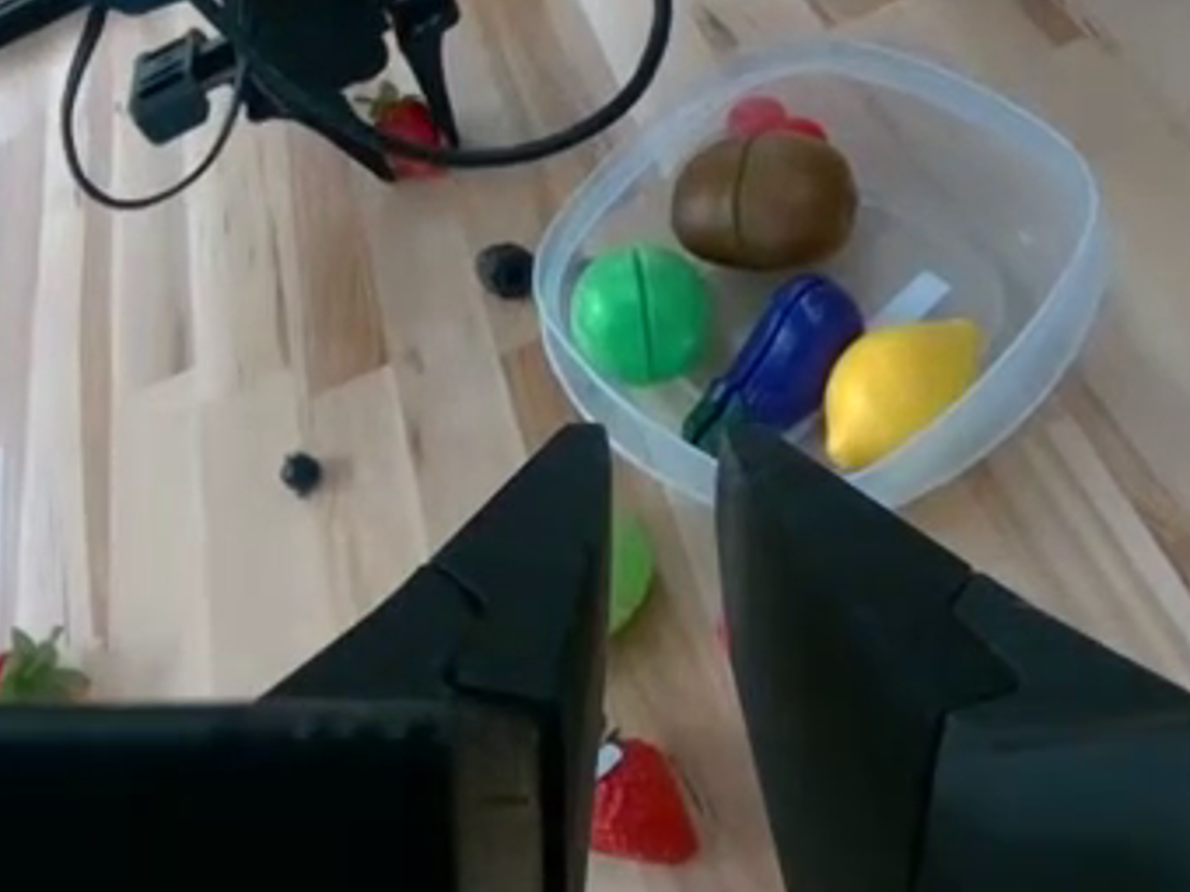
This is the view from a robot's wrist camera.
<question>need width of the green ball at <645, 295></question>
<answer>About 1.8 inches.</answer>
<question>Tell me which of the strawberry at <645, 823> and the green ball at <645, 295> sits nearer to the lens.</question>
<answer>The strawberry.</answer>
